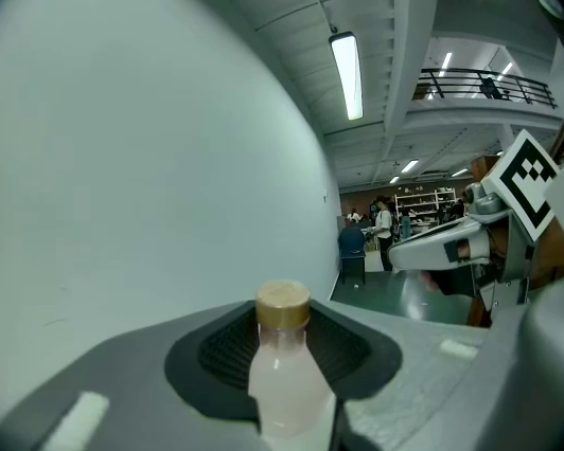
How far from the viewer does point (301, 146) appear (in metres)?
1.28

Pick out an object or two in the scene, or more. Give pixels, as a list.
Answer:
- small container [285,383]

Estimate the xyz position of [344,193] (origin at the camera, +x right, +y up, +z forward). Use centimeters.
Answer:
(162.1, 84.0, 399.7)

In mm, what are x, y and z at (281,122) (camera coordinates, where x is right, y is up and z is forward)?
(-1, 691, 957)

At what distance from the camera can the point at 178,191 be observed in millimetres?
343

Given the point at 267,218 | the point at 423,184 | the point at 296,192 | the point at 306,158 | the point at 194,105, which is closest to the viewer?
the point at 194,105

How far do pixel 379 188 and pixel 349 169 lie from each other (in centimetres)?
106.8

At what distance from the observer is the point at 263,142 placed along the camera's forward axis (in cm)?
72.6

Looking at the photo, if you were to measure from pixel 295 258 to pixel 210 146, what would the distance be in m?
0.72

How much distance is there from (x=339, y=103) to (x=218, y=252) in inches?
88.97

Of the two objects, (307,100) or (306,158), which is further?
(307,100)

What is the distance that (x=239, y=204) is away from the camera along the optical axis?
1.777 feet

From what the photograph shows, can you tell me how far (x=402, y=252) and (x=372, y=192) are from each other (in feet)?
14.22

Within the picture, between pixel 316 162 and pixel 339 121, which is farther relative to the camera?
pixel 339 121

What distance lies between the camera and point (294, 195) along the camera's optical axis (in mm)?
1007

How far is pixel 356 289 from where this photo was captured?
6.125 ft

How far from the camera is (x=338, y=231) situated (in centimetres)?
252.3

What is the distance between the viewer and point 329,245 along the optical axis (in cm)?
183.0
